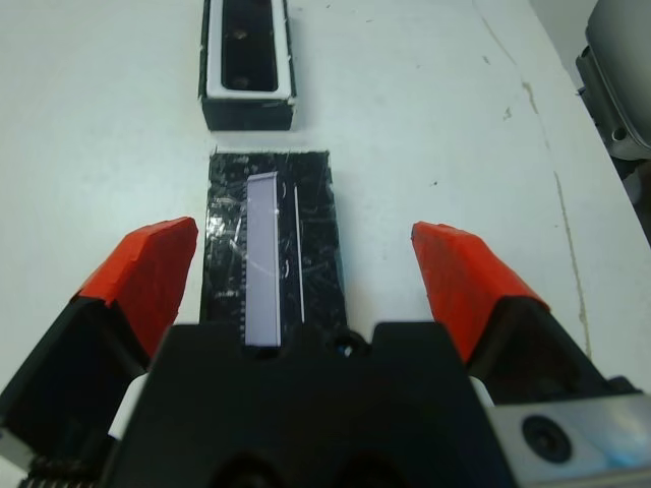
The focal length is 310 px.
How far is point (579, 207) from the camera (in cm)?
17.6
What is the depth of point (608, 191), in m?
0.181
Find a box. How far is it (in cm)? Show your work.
Pixel: (246, 96)
Opposite edges: (200, 65), (292, 65)
Apparent size = 292 - 200 = 92 px
Real size ≈ 4.9 cm
Distance = focal length × real size / apparent size = 310 × 4.9 / 92 = 16.5 cm
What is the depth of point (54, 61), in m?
0.189
